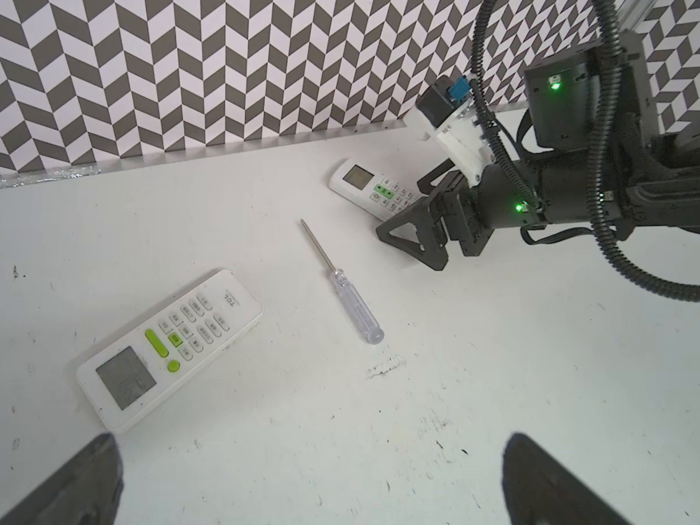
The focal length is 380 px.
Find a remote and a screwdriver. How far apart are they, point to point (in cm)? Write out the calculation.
Remote: pixel (134, 374), depth ≈ 29.2 cm
Screwdriver: pixel (351, 300), depth ≈ 36.2 cm
Offset across the image ≈ 18.0 cm
Depth offset = 36.2 - 29.2 = 7.0 cm
Total distance = √(offset across the image² + depth offset²) = √(18.0² + 7.0²) = 19.3 cm
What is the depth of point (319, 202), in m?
0.448
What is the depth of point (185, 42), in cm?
39.1
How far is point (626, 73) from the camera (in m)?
0.230
